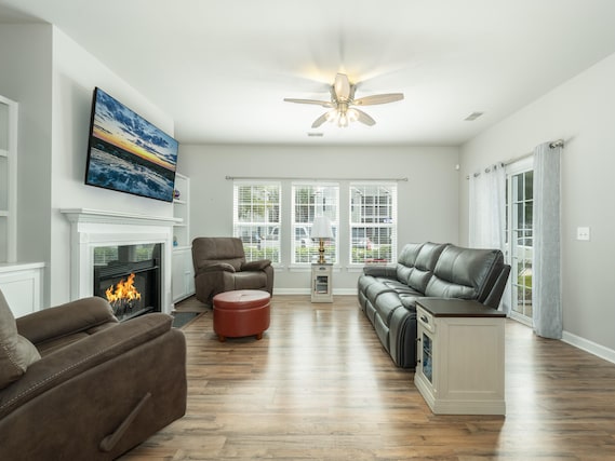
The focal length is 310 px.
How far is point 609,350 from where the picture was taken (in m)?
2.67

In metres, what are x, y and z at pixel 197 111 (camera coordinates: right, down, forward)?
(-1.47, -1.60, 4.18)

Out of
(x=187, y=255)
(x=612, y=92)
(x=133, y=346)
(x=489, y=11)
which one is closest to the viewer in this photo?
(x=133, y=346)

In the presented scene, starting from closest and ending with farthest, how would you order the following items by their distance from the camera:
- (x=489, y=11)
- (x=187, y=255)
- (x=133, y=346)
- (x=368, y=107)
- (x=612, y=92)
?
(x=133, y=346) < (x=489, y=11) < (x=612, y=92) < (x=368, y=107) < (x=187, y=255)

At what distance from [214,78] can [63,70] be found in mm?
1253

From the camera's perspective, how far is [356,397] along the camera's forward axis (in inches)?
83.7

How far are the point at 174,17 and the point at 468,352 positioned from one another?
315cm

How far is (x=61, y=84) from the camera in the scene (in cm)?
263

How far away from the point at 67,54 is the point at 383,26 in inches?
104

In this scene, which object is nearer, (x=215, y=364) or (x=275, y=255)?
(x=215, y=364)

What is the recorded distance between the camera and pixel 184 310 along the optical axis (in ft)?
15.1

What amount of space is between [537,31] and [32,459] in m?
3.92

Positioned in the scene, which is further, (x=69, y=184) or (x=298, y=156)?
(x=298, y=156)

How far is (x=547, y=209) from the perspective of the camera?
3.25 metres

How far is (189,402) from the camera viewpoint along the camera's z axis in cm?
212

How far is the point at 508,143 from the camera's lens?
4154mm

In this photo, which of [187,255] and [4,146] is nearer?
[4,146]

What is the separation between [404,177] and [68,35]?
490 centimetres

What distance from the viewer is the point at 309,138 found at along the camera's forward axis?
17.2 ft

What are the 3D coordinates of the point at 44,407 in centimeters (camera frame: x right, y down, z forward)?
(-97, 66, 118)

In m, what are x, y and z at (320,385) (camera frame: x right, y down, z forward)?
(0.10, 1.17, 2.31)

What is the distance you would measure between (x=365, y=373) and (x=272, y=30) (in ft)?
9.42

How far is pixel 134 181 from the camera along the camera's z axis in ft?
11.2
